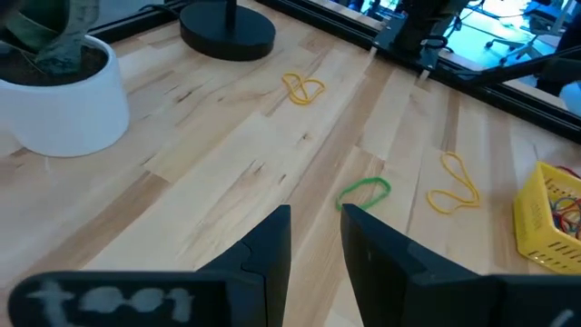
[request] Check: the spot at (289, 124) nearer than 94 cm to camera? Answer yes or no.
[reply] Yes
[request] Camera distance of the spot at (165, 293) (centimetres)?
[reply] ~3.6 cm
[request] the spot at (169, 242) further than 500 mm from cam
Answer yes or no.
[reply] No
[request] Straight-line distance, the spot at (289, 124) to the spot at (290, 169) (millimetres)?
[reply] ~75 mm
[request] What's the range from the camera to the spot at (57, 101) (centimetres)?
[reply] ~23.0 cm
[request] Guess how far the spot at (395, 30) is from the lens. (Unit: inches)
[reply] ~24.0 in
